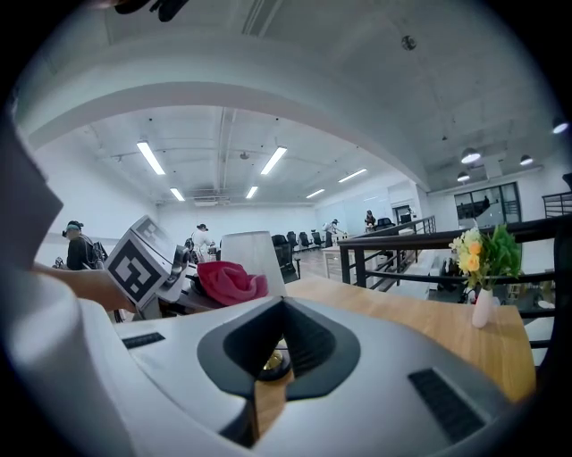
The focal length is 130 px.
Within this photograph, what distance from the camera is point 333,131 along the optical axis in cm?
123.1

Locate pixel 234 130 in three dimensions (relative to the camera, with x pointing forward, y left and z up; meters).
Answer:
(2.480, 1.110, 2.122)

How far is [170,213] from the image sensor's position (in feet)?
14.289

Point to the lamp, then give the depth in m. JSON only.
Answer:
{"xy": [252, 255], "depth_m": 0.261}

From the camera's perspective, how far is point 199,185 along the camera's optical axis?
434.3 centimetres

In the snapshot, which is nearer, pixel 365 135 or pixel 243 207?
pixel 365 135

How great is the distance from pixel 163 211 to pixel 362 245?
20.901ft

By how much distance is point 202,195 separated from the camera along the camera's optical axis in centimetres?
468.2

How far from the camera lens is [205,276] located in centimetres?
17.3

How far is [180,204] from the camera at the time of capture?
454.0 centimetres

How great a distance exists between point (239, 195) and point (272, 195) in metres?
1.401

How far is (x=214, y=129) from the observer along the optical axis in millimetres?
2115

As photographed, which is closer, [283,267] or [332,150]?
[283,267]

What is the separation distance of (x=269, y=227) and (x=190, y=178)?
348.7 centimetres

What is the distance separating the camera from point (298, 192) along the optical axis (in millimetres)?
6147

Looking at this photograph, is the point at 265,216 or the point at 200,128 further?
the point at 265,216

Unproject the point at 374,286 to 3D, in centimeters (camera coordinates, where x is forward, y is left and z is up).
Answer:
(123.3, -95.9, -63.7)

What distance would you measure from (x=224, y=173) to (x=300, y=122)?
355.9 cm
